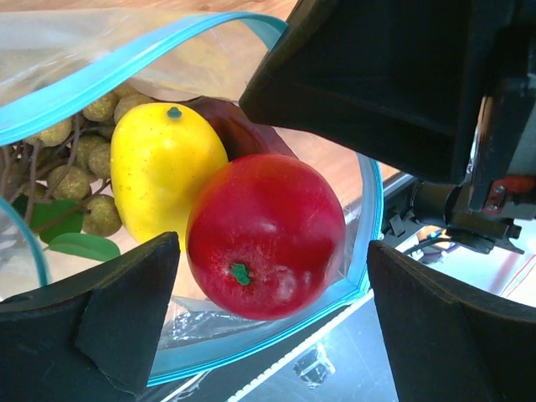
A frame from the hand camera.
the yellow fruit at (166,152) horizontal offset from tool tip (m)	left 0.052
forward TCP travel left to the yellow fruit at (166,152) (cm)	3.8
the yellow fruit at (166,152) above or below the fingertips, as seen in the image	above
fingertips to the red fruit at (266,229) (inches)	0.9
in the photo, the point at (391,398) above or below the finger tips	below
